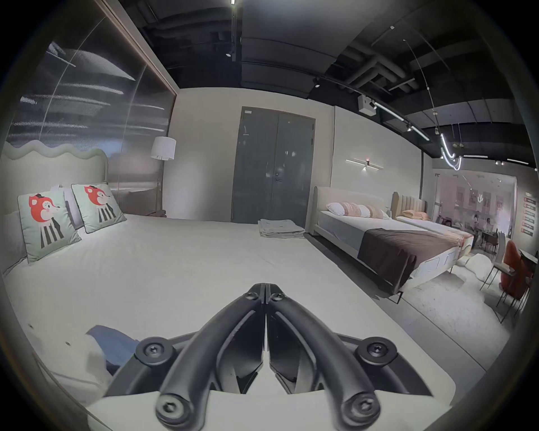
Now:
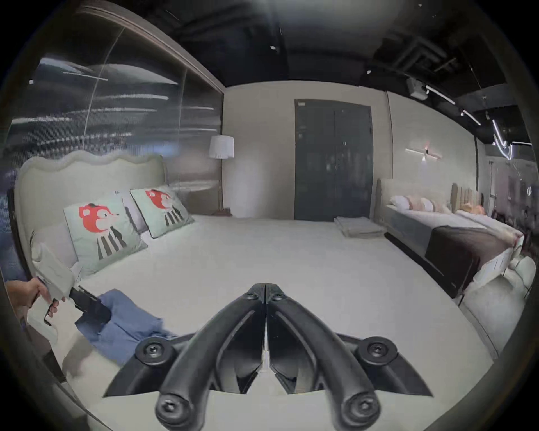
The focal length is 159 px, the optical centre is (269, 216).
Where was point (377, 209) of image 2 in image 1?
[313, 214]
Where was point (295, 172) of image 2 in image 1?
[233, 178]
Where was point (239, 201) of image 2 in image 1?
[177, 204]
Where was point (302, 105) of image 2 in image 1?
[249, 113]
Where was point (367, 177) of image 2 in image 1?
[304, 185]
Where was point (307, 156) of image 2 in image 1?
[246, 162]
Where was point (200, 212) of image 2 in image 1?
[136, 212]
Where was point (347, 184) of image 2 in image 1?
[284, 191]
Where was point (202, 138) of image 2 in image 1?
[146, 138]
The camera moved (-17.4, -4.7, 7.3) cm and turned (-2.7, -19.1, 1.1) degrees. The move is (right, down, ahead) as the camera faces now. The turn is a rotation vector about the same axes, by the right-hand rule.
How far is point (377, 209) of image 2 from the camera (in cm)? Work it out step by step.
Match in image 1: (313, 214)
Lens distortion: too large to triangulate
Depth by eye ≈ 245.3 cm
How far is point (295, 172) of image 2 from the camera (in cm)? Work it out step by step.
Match in image 1: (233, 178)
Lens distortion: small
With the camera's turn undone = (233, 178) rotated by (2.7, 19.1, -1.1) degrees = (286, 171)
Shift in x = 286 − 295 = -9 px, too small to triangulate
Depth by eye ≈ 269.0 cm
